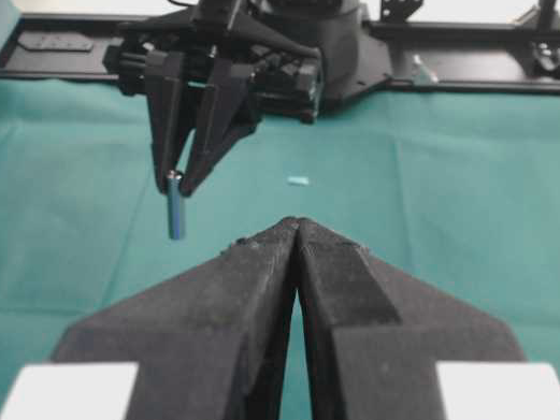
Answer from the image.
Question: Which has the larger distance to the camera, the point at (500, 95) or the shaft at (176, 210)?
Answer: the point at (500, 95)

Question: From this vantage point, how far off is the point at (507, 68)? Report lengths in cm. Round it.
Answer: 80 centimeters

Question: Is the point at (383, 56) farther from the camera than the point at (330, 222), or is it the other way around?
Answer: the point at (383, 56)

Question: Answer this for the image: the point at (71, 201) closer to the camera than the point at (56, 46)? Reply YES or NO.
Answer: YES

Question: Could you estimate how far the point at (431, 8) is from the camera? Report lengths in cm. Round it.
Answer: 99 centimeters

